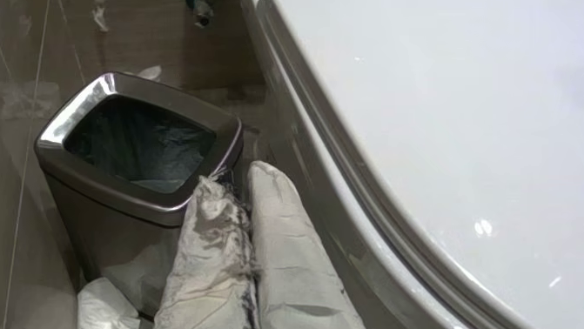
depth to pixel x=471, y=181: 46 centimeters
lens-to-pixel x=166, y=154 distance: 78 centimeters
farther target (pixel x=409, y=222, pixel x=97, y=315): Pixel x=97, y=315
pixel x=107, y=311 z-depth: 81 centimeters
pixel x=198, y=11 depth value: 102 centimeters
3D dist pixel x=409, y=222 to pixel x=97, y=315: 56 centimeters
pixel x=18, y=57 distance from lens: 70 centimeters
